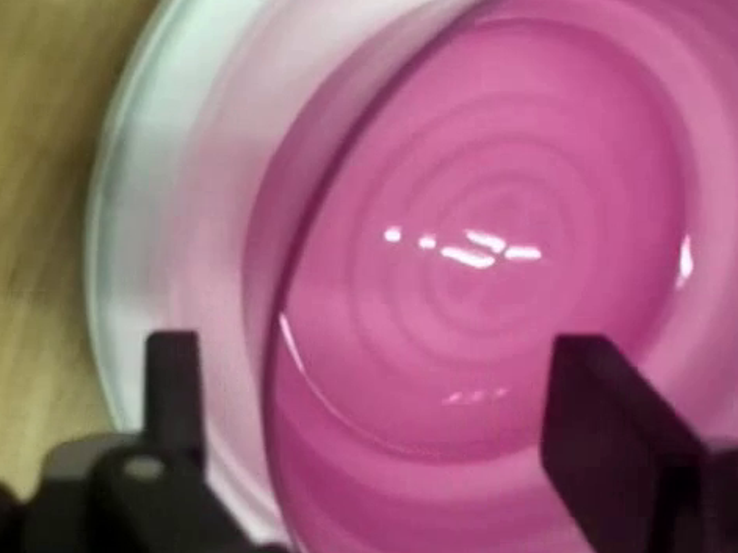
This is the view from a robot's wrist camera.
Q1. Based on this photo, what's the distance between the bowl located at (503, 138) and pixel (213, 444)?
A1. 7.5 cm

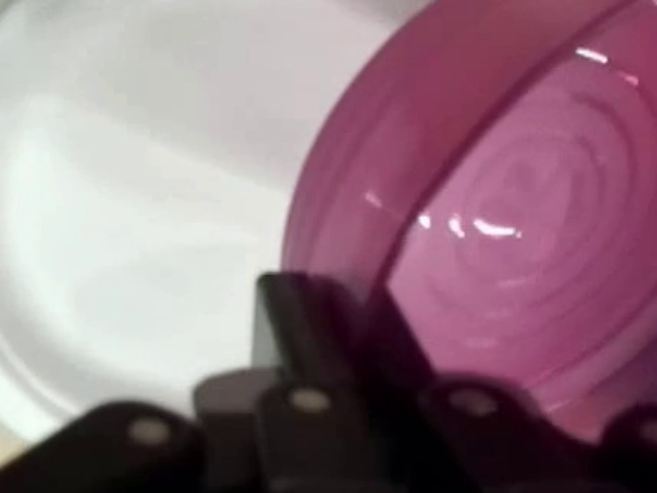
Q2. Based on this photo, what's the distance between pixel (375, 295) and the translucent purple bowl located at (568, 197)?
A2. 7.7 cm

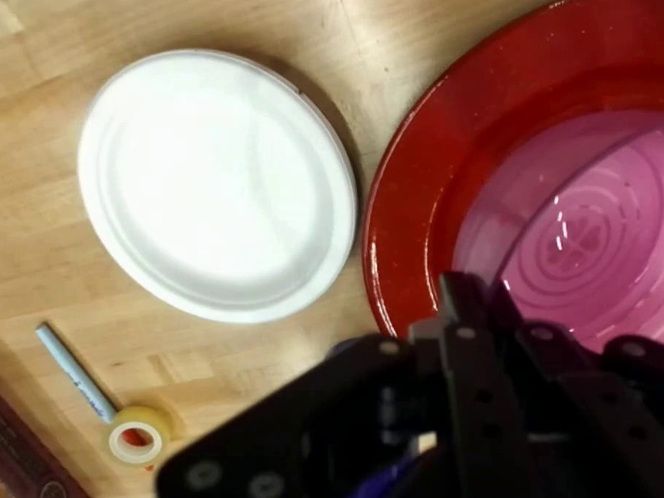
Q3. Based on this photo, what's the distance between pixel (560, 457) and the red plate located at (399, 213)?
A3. 18.8 cm

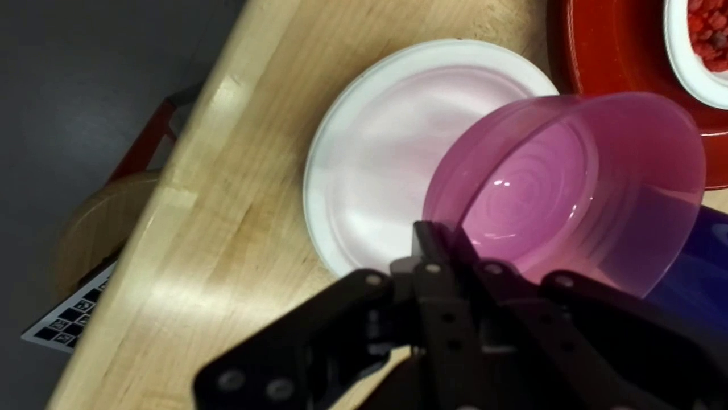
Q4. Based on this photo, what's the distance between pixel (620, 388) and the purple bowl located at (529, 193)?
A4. 14.1 cm

